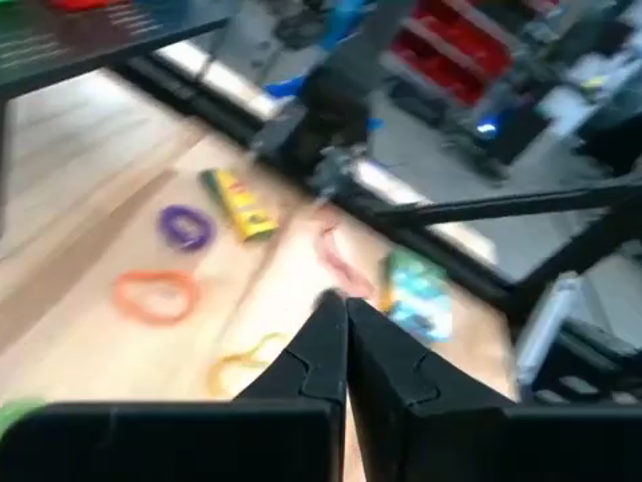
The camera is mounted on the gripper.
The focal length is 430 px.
Operator: Looking at this photo, is the surface at column 439, row 85 or the surface at column 538, row 375 farther from where the picture was taken?
Robot: the surface at column 439, row 85
Operator: How far away from the viewer does the surface at column 94, row 395 sit?
Robot: 271 millimetres
Operator: please estimate depth for the surface at column 349, row 462
Robot: 333 millimetres
